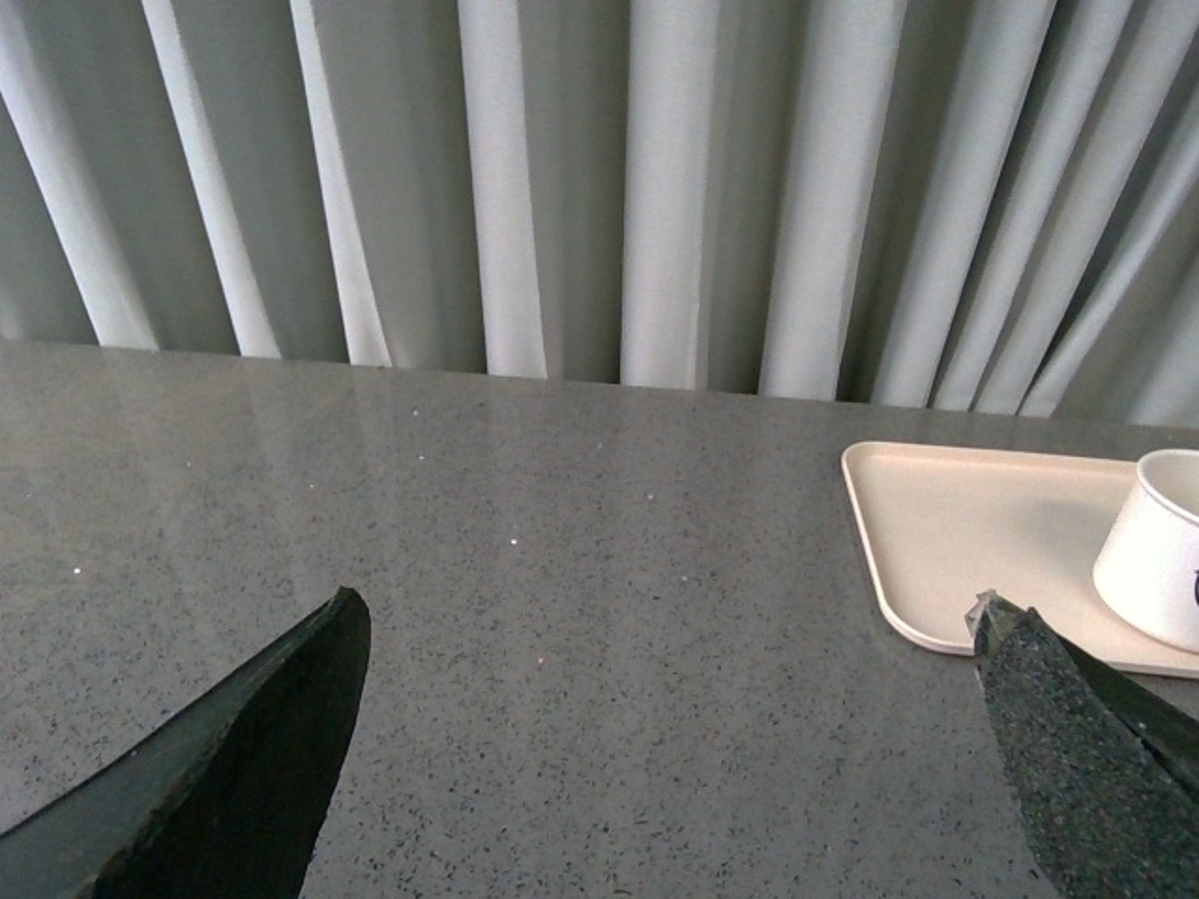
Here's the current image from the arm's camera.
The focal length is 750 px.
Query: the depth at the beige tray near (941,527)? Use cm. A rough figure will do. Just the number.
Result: 52
